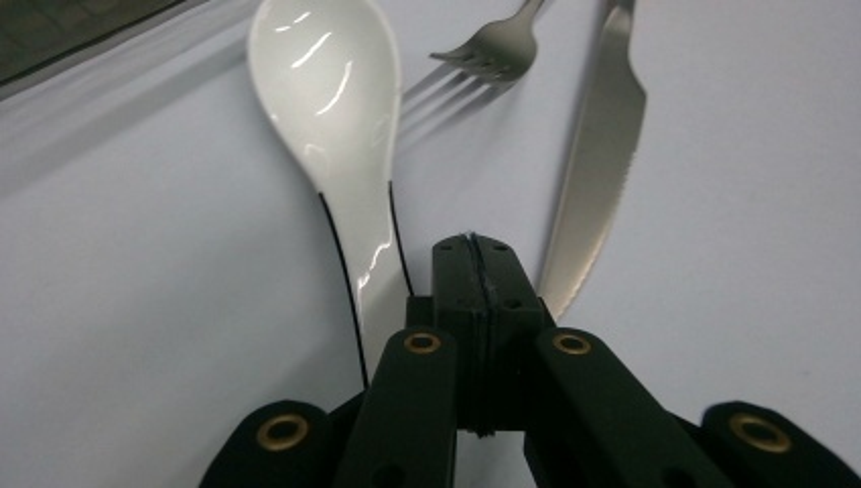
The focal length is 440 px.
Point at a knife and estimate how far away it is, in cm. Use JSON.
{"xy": [614, 104], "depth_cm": 14.9}
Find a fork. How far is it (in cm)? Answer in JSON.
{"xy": [494, 55], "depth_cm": 15.2}
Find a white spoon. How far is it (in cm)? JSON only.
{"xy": [321, 41], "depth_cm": 12.7}
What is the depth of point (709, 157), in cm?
14.6
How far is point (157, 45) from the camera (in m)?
0.143
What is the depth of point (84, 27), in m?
0.130
